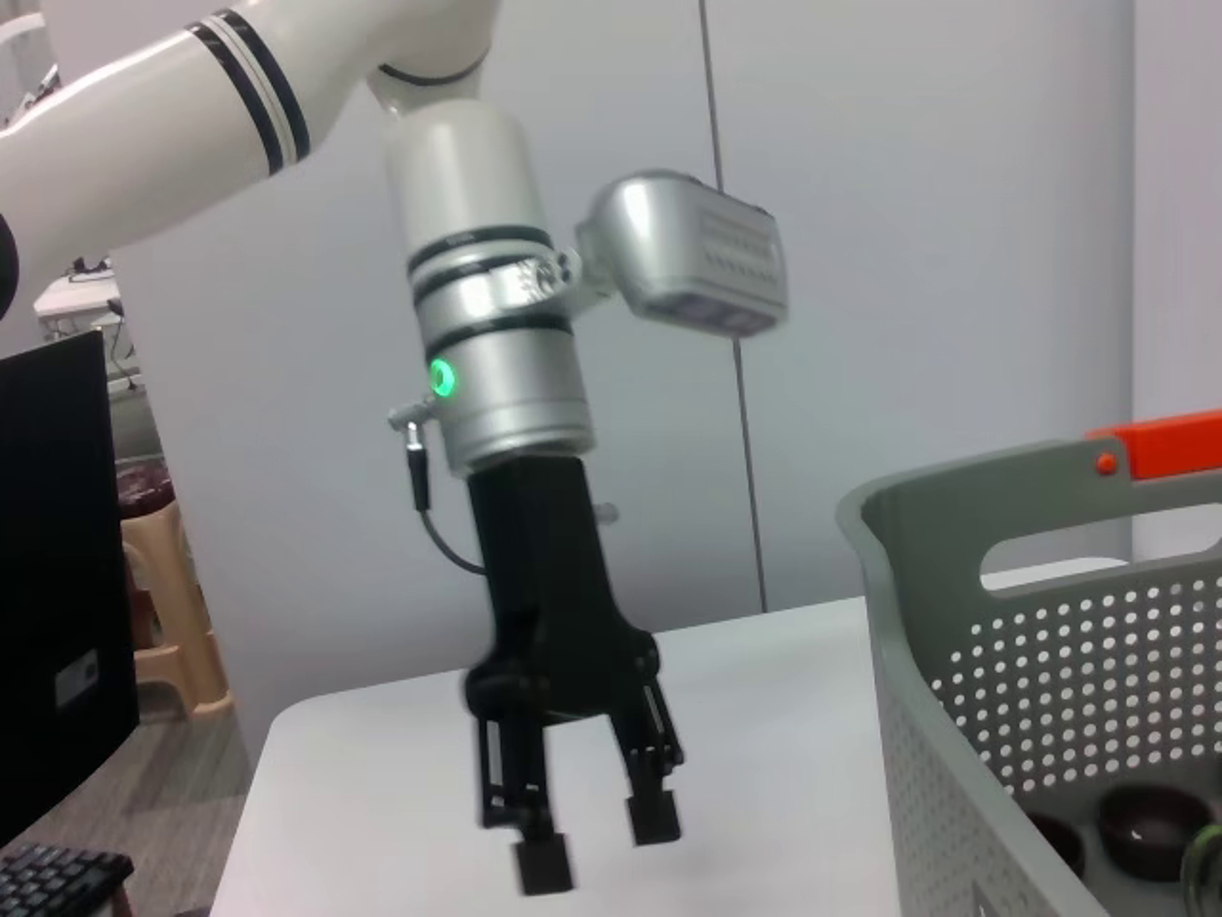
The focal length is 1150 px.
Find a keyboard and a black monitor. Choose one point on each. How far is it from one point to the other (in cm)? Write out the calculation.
Keyboard: pixel (44, 879), depth ≈ 92.3 cm
Black monitor: pixel (65, 625), depth ≈ 87.8 cm
Gap across the image ≈ 21.1 cm
Depth gap = 92.3 - 87.8 = 4.5 cm
Distance = √(gap across the image² + depth gap²) = √(21.1² + 4.5²) = 21.6 cm
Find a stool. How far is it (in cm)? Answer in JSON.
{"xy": [184, 660], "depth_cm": 228.6}
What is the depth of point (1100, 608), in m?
0.496
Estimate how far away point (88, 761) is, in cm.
92.8
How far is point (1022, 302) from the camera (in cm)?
77.1
